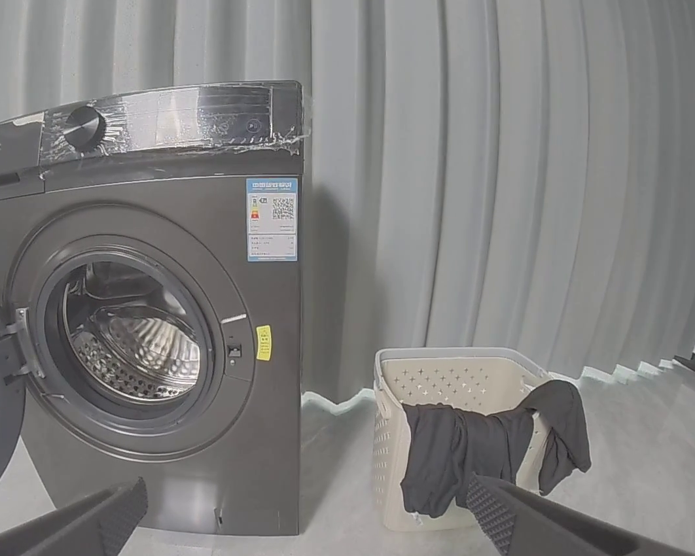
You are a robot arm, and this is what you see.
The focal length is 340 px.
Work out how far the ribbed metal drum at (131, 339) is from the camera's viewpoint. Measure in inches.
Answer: Roughly 28.9 inches.
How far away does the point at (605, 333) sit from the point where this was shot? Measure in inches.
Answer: Maybe 53.1 inches.
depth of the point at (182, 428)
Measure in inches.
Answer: Roughly 19.7 inches from the viewpoint.
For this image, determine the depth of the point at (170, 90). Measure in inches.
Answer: Around 15.2 inches.
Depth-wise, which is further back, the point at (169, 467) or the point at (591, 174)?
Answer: My answer is the point at (591, 174).
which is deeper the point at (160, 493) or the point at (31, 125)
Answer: The point at (160, 493) sits farther back.
